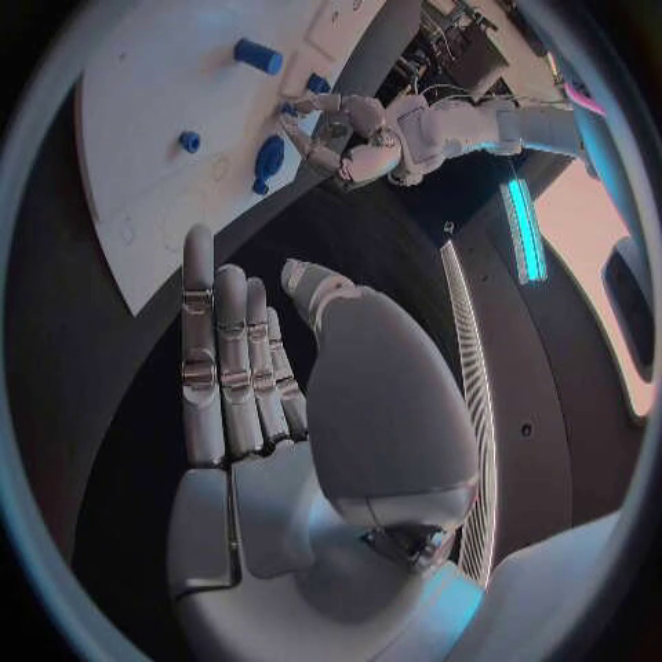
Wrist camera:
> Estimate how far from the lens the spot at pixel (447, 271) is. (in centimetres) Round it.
approximately 254 cm
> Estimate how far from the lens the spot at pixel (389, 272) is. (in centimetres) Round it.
approximately 143 cm
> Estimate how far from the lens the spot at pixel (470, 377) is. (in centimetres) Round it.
approximately 159 cm
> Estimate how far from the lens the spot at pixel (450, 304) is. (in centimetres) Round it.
approximately 215 cm
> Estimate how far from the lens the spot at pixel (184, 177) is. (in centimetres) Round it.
approximately 12 cm
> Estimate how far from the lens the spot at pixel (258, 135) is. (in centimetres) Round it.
approximately 18 cm
